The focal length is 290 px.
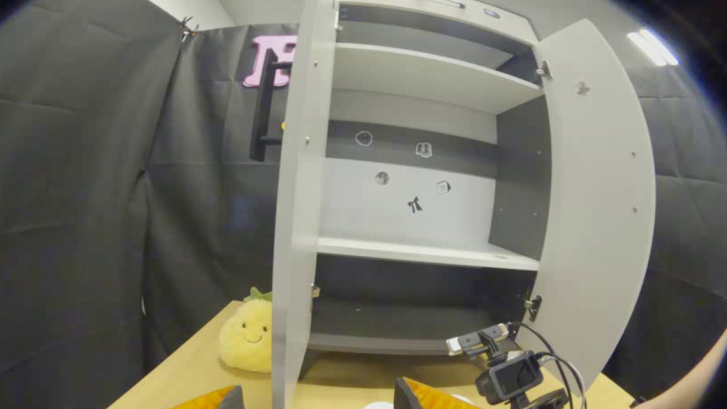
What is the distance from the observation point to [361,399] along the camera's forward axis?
45.8 centimetres

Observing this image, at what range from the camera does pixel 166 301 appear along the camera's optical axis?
83.9 centimetres

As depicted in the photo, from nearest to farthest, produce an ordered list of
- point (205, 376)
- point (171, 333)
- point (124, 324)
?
1. point (205, 376)
2. point (124, 324)
3. point (171, 333)

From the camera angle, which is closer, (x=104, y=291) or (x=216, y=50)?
(x=104, y=291)

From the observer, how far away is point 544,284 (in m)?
0.515

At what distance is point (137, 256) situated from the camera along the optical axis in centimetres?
75.4

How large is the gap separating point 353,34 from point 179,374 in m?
1.089

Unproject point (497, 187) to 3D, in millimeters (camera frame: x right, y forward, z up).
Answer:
(403, 801, 71)

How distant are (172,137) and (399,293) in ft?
3.211

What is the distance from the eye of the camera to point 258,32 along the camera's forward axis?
0.924 m

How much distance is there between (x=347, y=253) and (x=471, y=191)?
478mm

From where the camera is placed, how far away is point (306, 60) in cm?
24.4

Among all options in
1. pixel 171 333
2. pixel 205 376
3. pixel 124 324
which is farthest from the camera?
pixel 171 333

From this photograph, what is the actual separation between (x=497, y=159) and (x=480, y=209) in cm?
18.3

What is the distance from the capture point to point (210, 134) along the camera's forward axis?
34.62 inches

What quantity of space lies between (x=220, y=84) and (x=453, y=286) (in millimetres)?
1122

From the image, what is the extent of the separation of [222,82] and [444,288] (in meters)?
1.106

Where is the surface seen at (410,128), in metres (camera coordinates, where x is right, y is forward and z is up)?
(0.137, 0.780, 0.246)

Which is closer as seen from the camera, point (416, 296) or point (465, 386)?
point (465, 386)

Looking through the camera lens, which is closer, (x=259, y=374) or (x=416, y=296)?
(x=259, y=374)

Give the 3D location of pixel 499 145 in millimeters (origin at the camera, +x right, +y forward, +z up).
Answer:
(416, 792, 216)

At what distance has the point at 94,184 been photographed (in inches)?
22.76

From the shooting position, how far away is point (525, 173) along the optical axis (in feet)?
2.144
